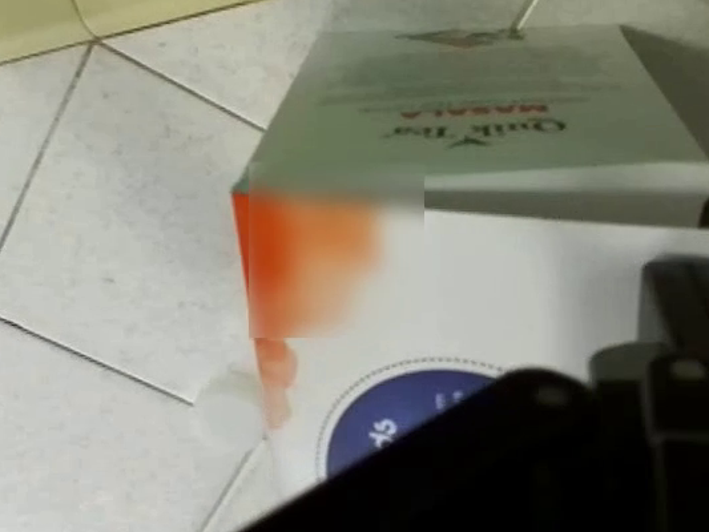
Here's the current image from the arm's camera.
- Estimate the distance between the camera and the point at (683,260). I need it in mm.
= 161
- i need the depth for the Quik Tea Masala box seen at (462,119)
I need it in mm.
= 214
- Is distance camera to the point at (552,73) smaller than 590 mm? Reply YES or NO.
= YES
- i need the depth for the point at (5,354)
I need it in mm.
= 370
